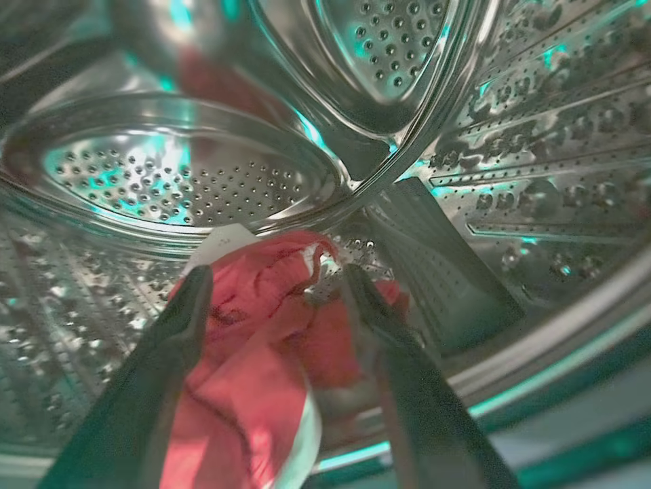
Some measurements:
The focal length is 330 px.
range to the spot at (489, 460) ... 5.4cm
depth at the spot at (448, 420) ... 5.9cm
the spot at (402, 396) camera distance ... 6.4cm
